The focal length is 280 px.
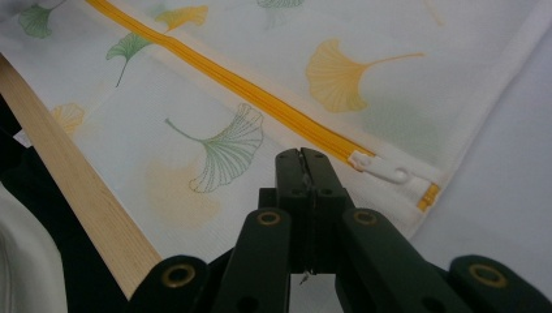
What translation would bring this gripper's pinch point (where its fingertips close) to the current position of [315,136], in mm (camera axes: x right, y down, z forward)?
(11, -16, 28)

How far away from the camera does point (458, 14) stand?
153 millimetres

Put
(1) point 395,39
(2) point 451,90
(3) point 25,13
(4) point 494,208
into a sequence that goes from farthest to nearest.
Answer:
(3) point 25,13 → (1) point 395,39 → (2) point 451,90 → (4) point 494,208

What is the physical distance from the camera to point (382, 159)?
0.125 metres

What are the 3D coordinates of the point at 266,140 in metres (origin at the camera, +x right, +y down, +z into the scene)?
(-0.005, -0.008, 0.148)

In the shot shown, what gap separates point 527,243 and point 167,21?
0.257 metres

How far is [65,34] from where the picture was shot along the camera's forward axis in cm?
25.6

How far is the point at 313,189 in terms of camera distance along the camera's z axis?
7.7 cm

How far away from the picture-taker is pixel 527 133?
0.118 m

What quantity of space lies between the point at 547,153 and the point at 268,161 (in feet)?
0.382

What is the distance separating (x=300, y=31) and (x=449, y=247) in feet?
0.471

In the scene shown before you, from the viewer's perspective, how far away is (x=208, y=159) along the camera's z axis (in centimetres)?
15.2

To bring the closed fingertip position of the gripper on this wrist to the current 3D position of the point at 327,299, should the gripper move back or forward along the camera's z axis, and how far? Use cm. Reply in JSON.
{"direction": "back", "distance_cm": 2.2}

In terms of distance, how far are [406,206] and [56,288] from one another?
0.285 metres

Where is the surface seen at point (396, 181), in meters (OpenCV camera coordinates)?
(0.051, 0.011, 0.118)

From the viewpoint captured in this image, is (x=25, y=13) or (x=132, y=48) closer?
(x=132, y=48)

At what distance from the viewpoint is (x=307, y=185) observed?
0.079m

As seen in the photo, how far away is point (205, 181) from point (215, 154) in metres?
0.016

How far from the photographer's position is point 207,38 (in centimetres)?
20.1

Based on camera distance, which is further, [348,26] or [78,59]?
[78,59]

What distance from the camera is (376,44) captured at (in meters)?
0.158

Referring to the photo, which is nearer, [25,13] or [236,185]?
[236,185]

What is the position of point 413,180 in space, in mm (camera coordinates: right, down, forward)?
(57, 10, 117)

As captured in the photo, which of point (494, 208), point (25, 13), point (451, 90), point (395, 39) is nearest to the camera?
point (494, 208)

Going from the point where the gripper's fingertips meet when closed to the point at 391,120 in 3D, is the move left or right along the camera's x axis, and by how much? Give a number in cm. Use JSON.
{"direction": "right", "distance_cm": 4.6}

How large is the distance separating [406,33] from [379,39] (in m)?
0.015

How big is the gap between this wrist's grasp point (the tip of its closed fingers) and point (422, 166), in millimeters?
54
